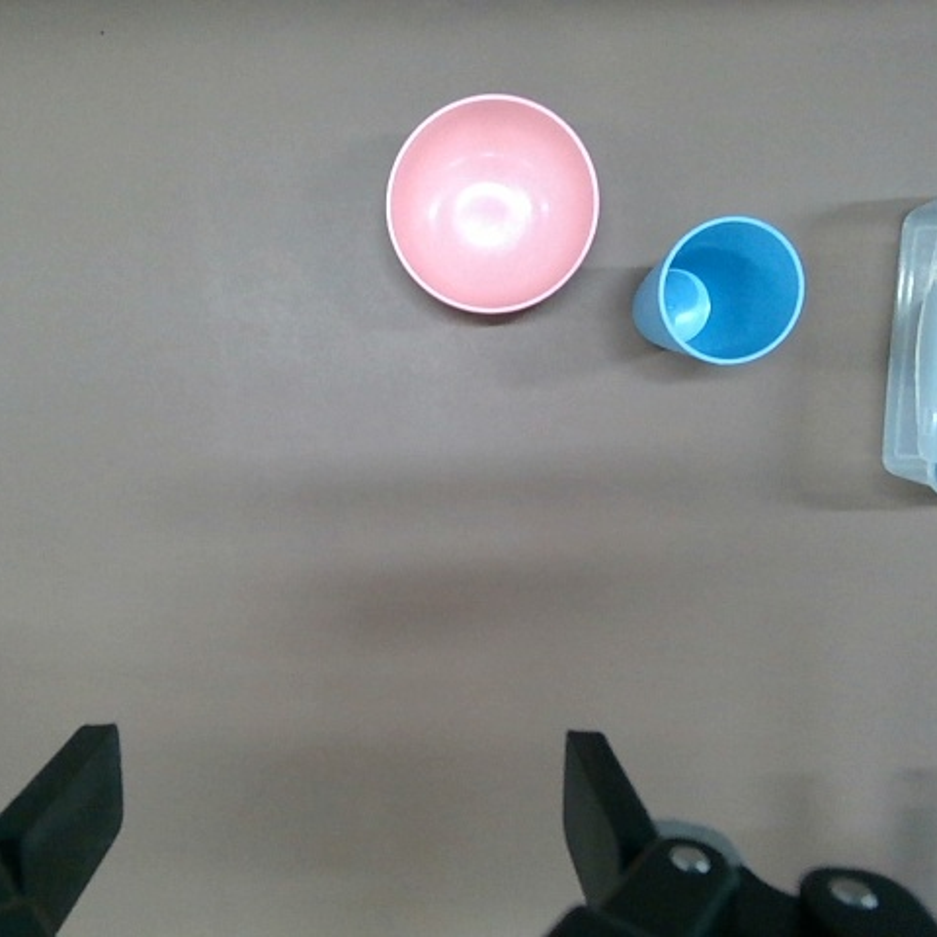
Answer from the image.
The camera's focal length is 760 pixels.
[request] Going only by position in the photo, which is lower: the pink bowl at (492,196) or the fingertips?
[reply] the fingertips
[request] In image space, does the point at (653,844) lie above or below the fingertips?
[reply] below
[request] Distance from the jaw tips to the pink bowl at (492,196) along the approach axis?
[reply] 38.1 cm
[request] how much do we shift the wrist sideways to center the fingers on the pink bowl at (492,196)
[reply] right: 7.9 cm
